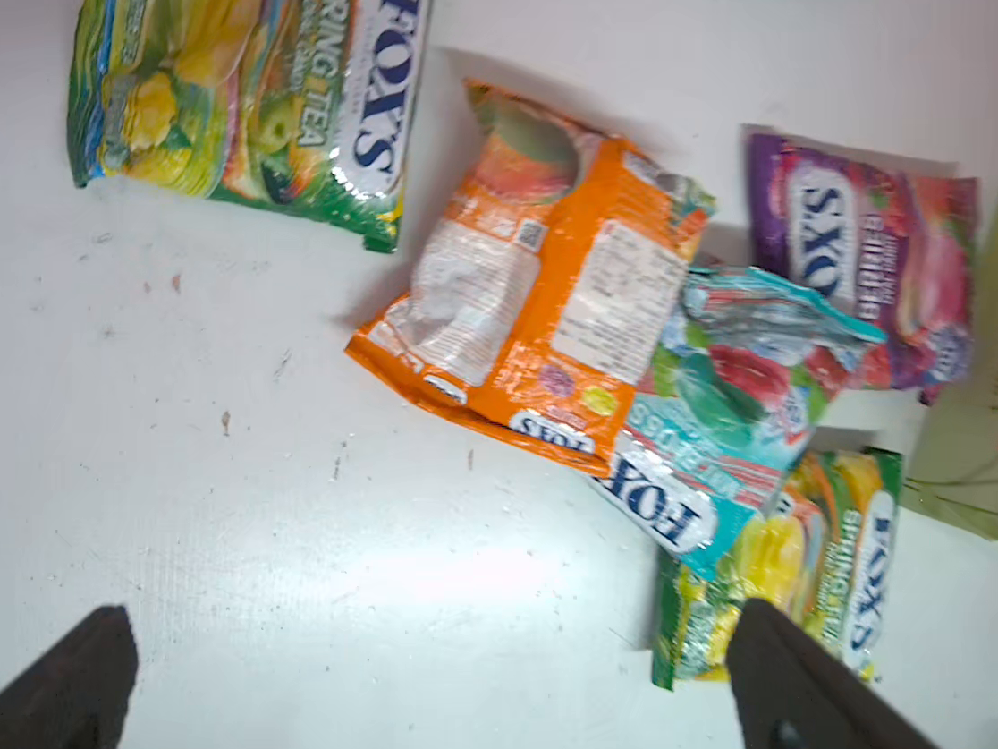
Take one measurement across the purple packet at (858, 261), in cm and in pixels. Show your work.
Physical span ≈ 12.2 cm
Edge pixels: (755, 257), (971, 267)
Apparent span = √((971 − 755)² + (267 − 257)²) = 216 px
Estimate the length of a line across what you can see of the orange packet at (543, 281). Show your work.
Physical span ≈ 11.2 cm
Edge pixels: (431, 236), (662, 329)
Apparent span = √((662 − 431)² + (329 − 236)²) = 249 px
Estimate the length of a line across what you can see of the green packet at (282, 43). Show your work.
Physical span ≈ 13.8 cm
Edge pixels: (82, 1), (417, 72)
Apparent span = √((417 − 82)² + (72 − 1)²) = 342 px
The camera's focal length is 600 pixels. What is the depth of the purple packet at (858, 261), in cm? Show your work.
Depth = focal length × physical span ÷ apparent span = 600 × 12.2 ÷ 216 = 33.9 cm
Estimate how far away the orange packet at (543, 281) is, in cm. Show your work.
Depth = focal length × physical span ÷ apparent span = 600 × 11.2 ÷ 249 = 27.0 cm
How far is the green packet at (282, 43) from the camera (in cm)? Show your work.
Depth = focal length × physical span ÷ apparent span = 600 × 13.8 ÷ 342 = 24.2 cm
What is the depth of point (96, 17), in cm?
24.2
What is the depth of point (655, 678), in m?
0.32
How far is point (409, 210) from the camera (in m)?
0.29
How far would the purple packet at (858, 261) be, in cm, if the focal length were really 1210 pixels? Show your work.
Depth = focal length × physical span ÷ apparent span = 1210 × 12.2 ÷ 216 = 68.3 cm
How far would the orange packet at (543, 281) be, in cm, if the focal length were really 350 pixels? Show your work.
Depth = focal length × physical span ÷ apparent span = 350 × 11.2 ÷ 249 = 15.7 cm
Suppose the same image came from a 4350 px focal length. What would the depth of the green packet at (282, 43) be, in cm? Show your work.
Depth = focal length × physical span ÷ apparent span = 4350 × 13.8 ÷ 342 = 175.5 cm
